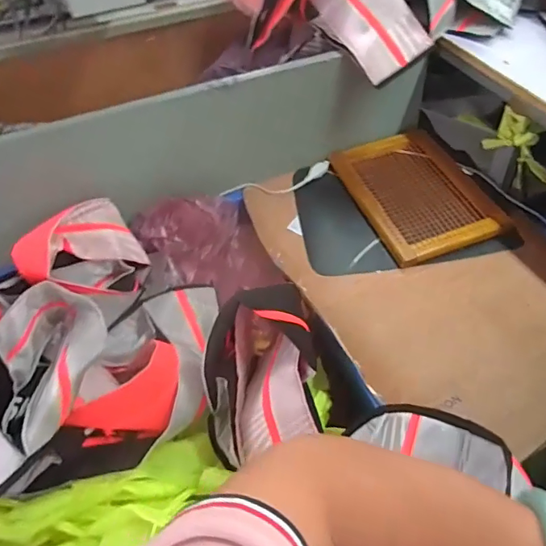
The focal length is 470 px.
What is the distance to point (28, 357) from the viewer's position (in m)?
0.755

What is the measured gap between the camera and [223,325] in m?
0.720

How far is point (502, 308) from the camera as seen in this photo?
745 millimetres

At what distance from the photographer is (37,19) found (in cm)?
103.2

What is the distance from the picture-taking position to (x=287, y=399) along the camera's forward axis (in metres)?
0.684

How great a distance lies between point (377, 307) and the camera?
78.6 cm

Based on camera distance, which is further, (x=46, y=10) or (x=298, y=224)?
(x=46, y=10)

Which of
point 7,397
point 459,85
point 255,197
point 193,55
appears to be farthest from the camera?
point 459,85

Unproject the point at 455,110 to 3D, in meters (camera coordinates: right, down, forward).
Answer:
(0.500, -0.447, 1.225)

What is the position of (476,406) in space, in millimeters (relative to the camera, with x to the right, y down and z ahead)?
(294, 189, 679)

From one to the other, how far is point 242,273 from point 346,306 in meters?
0.230

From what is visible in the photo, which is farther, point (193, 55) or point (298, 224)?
point (193, 55)

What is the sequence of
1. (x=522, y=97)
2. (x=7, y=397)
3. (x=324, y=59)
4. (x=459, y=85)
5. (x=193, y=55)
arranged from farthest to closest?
1. (x=459, y=85)
2. (x=193, y=55)
3. (x=324, y=59)
4. (x=522, y=97)
5. (x=7, y=397)

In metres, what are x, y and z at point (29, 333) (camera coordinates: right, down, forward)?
(-0.364, 0.088, 0.751)

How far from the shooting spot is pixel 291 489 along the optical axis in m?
0.261

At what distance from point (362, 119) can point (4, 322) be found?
742 millimetres

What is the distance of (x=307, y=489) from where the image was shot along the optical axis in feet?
0.861

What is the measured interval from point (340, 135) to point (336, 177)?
9.0 centimetres

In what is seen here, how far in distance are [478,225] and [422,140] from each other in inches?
10.19

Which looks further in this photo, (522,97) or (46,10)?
(46,10)

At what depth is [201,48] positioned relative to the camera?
3.664ft

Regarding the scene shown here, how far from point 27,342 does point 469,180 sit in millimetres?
841

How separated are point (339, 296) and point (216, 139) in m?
0.368
